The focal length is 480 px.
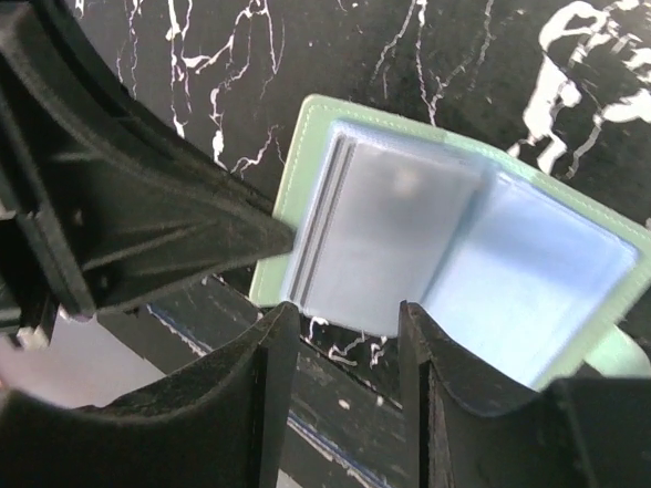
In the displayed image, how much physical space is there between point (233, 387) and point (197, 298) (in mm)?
284

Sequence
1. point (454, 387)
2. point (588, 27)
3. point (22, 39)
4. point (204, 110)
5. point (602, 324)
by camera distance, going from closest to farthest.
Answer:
point (454, 387) < point (22, 39) < point (588, 27) < point (602, 324) < point (204, 110)

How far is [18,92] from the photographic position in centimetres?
13.3

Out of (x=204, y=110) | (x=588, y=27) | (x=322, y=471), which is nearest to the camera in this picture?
(x=588, y=27)

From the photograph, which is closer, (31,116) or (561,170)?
(31,116)

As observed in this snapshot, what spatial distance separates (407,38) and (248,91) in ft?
0.320

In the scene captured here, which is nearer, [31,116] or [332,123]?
[31,116]

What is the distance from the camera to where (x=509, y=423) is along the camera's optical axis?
0.041 m

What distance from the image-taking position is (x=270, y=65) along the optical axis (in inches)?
9.86

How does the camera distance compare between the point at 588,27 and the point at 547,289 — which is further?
the point at 547,289

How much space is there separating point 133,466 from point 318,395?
0.891ft

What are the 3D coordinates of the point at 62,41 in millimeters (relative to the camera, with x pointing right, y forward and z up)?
(-77, 149, 59)

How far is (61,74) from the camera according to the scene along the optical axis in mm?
137

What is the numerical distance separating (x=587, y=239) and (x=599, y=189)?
0.066 feet

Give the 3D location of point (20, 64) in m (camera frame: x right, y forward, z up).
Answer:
(-0.074, 0.125, 0.044)

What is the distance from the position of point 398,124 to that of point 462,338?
0.103m

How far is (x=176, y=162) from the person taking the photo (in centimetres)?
17.6

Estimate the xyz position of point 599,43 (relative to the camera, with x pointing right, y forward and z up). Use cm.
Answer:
(9.8, 16.3, 7.2)

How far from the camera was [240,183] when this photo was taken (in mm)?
194

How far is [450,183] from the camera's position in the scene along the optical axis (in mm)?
194

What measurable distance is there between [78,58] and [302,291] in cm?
12.3

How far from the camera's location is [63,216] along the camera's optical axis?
156mm

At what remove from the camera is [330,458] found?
12.50 inches
